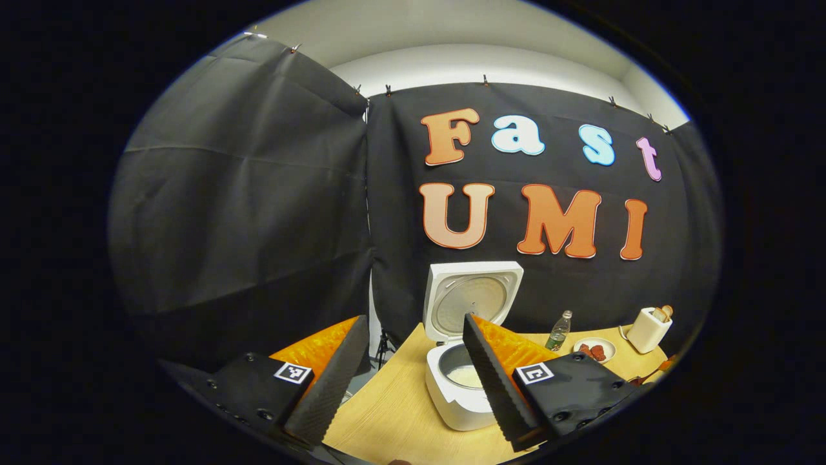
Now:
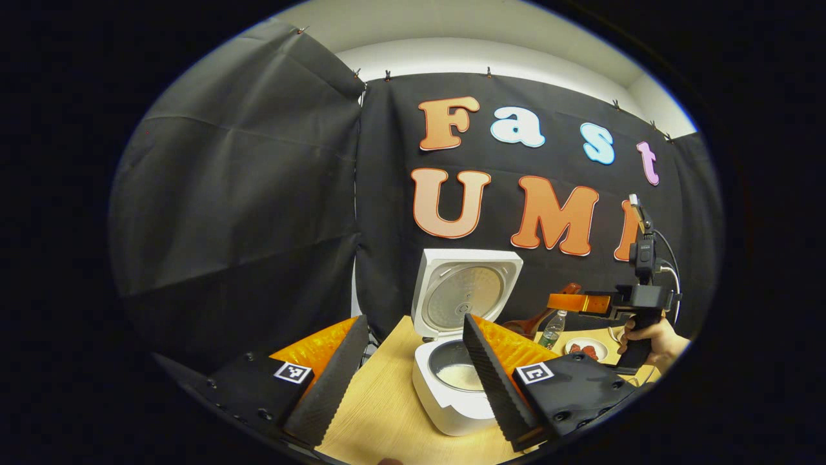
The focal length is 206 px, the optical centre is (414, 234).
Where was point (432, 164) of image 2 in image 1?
[438, 178]
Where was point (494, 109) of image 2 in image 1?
[493, 119]
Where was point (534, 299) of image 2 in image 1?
[544, 302]
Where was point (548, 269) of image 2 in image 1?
[556, 273]
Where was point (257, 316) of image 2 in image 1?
[282, 327]
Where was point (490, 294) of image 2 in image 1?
[494, 302]
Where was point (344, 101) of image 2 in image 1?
[349, 120]
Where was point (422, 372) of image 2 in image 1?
[433, 373]
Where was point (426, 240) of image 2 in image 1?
[437, 251]
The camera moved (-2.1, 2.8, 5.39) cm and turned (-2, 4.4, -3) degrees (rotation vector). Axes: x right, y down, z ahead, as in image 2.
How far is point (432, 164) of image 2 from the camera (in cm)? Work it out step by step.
Match in image 1: (438, 178)
Lens distortion: too large to triangulate
Depth ≈ 85.3 cm
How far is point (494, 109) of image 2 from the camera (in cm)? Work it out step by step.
Match in image 1: (493, 119)
Lens distortion: too large to triangulate
Depth ≈ 71.8 cm
